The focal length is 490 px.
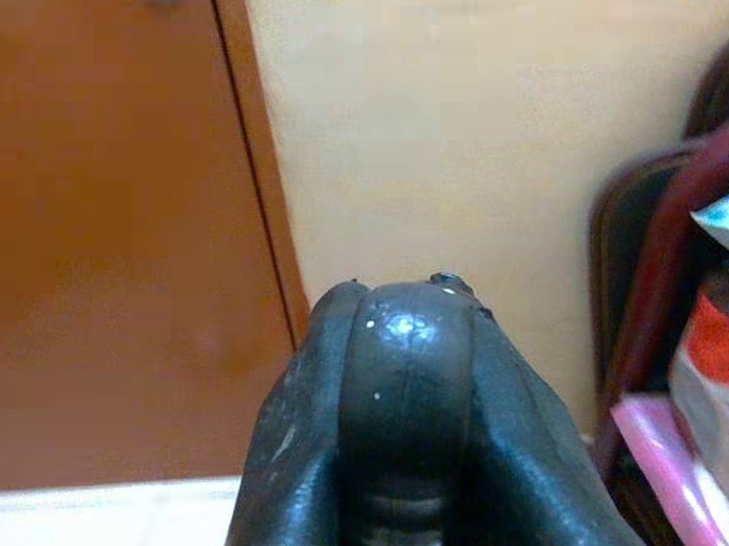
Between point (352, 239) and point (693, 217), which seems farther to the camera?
point (352, 239)

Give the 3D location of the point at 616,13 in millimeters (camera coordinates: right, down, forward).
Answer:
(284, -292, 548)

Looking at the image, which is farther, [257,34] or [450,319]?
[257,34]

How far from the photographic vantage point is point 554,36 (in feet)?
1.841

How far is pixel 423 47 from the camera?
1.870 ft

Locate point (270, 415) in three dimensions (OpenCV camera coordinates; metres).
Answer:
(-0.013, 0.019, 0.067)

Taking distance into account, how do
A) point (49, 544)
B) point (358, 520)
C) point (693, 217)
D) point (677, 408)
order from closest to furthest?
1. point (358, 520)
2. point (693, 217)
3. point (677, 408)
4. point (49, 544)

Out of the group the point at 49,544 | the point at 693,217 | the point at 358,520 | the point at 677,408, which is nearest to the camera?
the point at 358,520

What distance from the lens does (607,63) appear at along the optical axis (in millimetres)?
574

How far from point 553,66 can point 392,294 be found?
0.608 m

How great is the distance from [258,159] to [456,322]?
2.057 ft

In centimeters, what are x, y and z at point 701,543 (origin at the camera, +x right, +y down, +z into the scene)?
(35.6, 28.5, 52.2)

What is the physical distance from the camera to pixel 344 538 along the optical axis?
0.202ft

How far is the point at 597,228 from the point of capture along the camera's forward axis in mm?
644

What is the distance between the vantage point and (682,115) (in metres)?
0.600

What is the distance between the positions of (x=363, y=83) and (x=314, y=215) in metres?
0.193

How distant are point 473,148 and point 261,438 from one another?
0.615m

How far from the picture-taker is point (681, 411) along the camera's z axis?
0.602 metres

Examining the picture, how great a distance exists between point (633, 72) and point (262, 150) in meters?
0.466

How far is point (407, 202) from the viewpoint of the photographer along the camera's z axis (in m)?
0.674

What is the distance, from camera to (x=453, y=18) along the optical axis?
553 mm

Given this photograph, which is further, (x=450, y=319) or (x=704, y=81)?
(x=704, y=81)

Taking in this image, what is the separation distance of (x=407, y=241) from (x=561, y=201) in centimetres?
21.5
